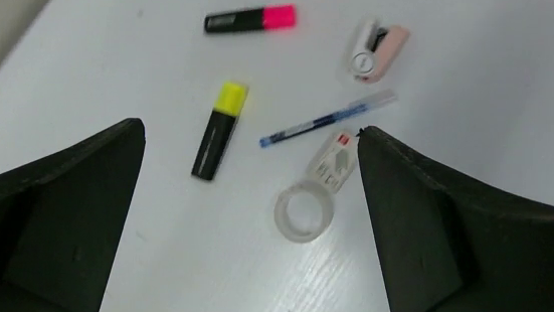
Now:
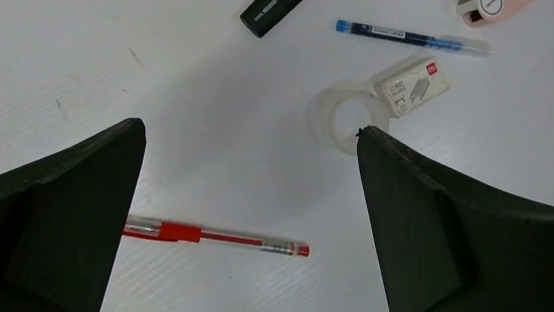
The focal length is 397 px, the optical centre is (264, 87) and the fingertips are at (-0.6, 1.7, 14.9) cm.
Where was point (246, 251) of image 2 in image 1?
out of view
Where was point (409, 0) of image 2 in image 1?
[309, 93]
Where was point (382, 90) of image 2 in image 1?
[311, 176]
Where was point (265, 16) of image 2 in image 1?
[206, 165]
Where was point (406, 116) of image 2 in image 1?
[341, 189]
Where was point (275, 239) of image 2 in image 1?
out of view
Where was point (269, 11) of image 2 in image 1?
[206, 161]
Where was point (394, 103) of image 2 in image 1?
[324, 183]
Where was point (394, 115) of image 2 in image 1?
[330, 192]
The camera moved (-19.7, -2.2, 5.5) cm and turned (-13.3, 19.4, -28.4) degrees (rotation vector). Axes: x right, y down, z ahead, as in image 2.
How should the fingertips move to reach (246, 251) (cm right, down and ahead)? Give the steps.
Same point in image 1: out of view, so can't triangulate
Depth by eye ~ 29.8 cm
Right of the camera = (x - centre x) * depth / focal length = (246 - 264) * 29.8 / 397 = -1.4 cm
Down from the camera = (y - centre y) * depth / focal length = (251 - 87) * 29.8 / 397 = 12.3 cm
Offset = (right, down, depth) - fingertips = (-1.4, 12.3, 29.8) - (-0.6, 1.7, 14.9) = (-0.8, 10.6, 14.9) cm
If I closed now, would that point be between the fingertips? no
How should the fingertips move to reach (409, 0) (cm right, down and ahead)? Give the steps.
Same point in image 1: (309, 93)
Lens distortion: small
Corrected for the turn = (309, 93) rotated by (13.3, -19.4, 28.4) degrees = (192, -11)
Shift in x = 192 - 409 = -217 px
Pixels from centre = 192 - 264 = -72 px
Depth = (focal length * move right - pixels from centre * move ahead) / shift = (397 * (-19.7) - (-72) * 5.5) / (-217) = (-7820.9 - (-396)) / (-217) = -7424.9 / (-217) = 34.2 cm
Right of the camera = (x - centre x) * depth / focal length = (409 - 264) * 34.2 / 397 = 12.5 cm
Down from the camera = (y - centre y) * depth / focal length = (0 - 87) * 34.2 / 397 = -7.5 cm
Offset = (right, down, depth) - fingertips = (12.5, -7.5, 34.2) - (-0.6, 1.7, 14.9) = (13.1, -9.2, 19.3) cm
If I closed now, would that point be between the fingertips? no
